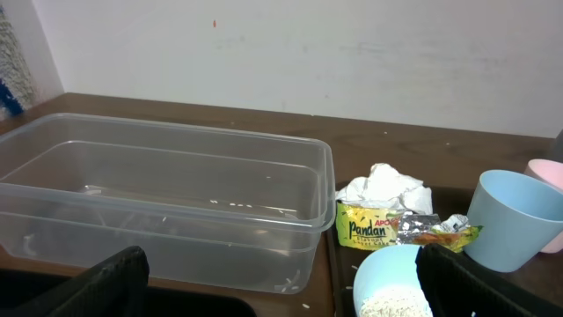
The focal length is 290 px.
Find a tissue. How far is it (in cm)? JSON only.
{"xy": [391, 190], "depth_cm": 35.3}
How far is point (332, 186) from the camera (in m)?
0.241
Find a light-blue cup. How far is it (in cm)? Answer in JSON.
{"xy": [507, 236], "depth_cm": 25.7}
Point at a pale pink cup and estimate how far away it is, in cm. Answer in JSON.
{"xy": [544, 170], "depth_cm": 31.5}
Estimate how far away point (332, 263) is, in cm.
28.6
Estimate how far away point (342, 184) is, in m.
0.406
